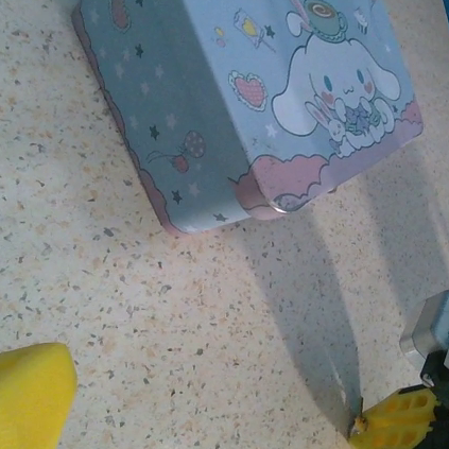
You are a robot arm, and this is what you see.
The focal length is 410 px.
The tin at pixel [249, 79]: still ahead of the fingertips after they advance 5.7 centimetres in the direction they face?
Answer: Yes.
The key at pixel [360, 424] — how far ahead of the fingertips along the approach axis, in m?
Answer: 0.112 metres.
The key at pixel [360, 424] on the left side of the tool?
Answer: No.
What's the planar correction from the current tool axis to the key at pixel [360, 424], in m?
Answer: Right: 0.057 metres, down: 0.173 metres.
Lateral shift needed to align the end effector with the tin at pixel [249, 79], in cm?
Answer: Left: 1.1 centimetres.
